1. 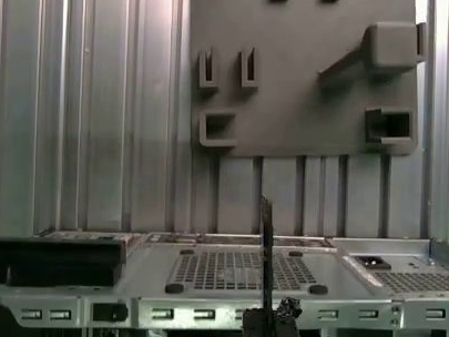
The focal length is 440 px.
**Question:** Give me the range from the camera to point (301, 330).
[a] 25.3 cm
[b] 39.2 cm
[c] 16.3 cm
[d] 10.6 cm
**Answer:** a

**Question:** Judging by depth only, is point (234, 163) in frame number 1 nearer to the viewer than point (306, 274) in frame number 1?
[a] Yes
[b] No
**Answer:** b

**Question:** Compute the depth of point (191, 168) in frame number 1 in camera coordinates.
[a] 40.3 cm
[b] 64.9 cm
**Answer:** a

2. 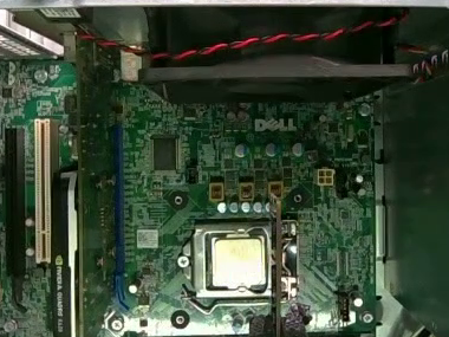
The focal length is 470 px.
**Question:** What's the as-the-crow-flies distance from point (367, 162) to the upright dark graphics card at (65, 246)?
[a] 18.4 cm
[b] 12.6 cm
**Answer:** a

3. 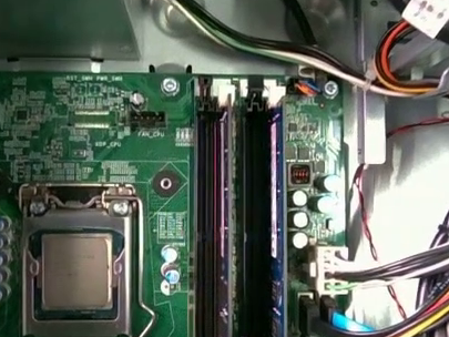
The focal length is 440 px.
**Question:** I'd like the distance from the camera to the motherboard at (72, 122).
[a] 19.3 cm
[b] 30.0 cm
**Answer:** a

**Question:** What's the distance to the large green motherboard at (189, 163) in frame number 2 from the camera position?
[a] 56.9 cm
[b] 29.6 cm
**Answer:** b

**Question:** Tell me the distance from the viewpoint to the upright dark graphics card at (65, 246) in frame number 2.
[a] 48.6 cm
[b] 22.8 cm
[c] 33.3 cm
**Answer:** b

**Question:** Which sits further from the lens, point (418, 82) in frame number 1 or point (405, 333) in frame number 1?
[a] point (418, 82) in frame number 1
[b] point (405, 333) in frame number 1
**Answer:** a

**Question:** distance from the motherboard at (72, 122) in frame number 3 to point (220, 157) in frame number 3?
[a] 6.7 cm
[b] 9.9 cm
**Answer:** a

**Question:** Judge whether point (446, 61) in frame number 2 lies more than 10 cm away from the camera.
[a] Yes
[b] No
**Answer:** a

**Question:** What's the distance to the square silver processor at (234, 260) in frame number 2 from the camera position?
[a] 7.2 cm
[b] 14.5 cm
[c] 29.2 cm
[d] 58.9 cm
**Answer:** c

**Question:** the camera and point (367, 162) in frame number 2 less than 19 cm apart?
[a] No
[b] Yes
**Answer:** a

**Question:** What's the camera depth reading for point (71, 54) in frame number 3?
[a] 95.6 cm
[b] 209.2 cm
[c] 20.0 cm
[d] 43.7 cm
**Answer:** c

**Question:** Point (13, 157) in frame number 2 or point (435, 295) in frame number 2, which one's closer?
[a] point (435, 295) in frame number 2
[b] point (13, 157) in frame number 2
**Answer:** a

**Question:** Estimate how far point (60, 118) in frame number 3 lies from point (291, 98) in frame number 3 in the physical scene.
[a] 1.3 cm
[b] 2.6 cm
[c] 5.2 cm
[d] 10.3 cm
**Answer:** d

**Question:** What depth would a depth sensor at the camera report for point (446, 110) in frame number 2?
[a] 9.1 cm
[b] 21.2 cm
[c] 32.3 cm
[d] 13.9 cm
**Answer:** b

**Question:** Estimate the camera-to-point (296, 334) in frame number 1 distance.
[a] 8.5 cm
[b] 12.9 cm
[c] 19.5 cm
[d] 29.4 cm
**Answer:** b

